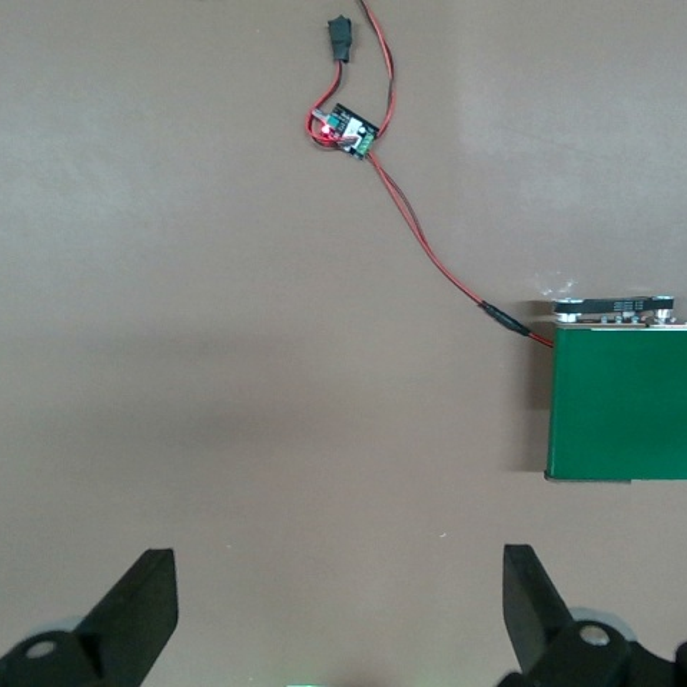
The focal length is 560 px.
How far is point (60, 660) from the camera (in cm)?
10.0
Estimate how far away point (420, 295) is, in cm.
58.1
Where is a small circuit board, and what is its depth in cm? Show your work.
Location: (352, 128)
Edge pixels: (326, 117), (370, 145)
Span in the image = √((370 − 326)² + (145 − 117)²) = 52 px
True span ≈ 5.0 cm
Depth = focal length × true span ÷ span in the image = 560 × 5.0 ÷ 52 = 53.8 cm
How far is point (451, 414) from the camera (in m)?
0.605
